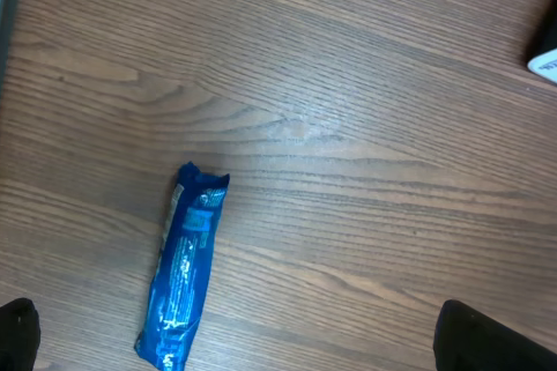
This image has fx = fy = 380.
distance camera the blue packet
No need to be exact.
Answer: approximately 31cm
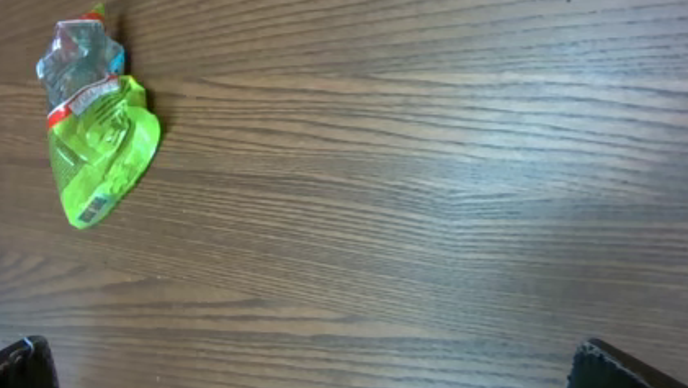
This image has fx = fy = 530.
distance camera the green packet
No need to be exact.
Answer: approximately 40cm
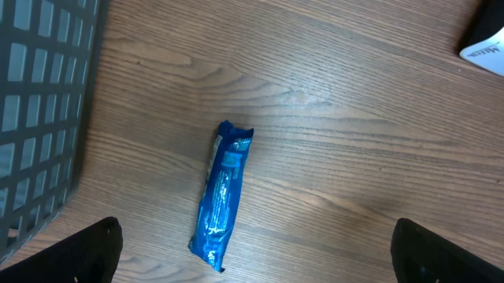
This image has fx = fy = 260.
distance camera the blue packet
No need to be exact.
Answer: approximately 30cm
